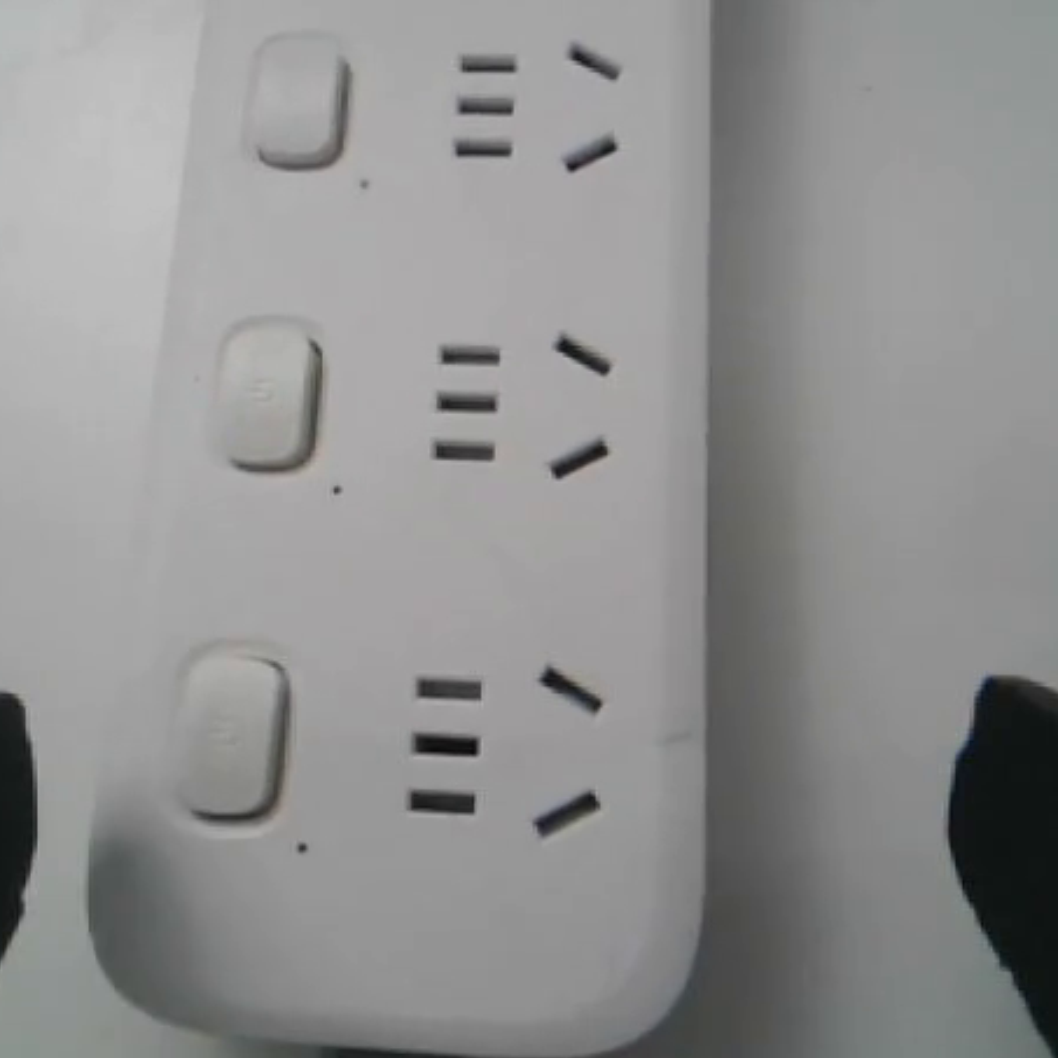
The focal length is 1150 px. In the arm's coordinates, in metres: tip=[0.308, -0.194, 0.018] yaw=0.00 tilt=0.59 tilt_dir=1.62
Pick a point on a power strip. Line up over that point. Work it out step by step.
Power strip: at (442, 538)
Going straight down, the gripper lands at: (499, 812)
Gap right in the image ≈ -0.006 m
Gap up in the image ≈ 0.029 m
Image right, in the arm's axes = (cos(yaw), sin(yaw)) = (cos(0.00), sin(0.00)) = (1.000, 0.000)
Image up, in the arm's axes = (-sin(yaw), cos(yaw)) = (0.000, 1.000)
Move = gap right × image right + gap up × image up = -0.006 × (1.000, 0.000) + 0.029 × (0.000, 1.000) = (-0.006, 0.029) m
Target = tip + move = (0.308, -0.194) + (-0.006, 0.029) = (0.302, -0.165) m
Length of the move = √((-0.006)² + 0.029²) = 0.030 m
Lined up before the move (within 0.02 m)? 0.030 ≥ 0.02, so no
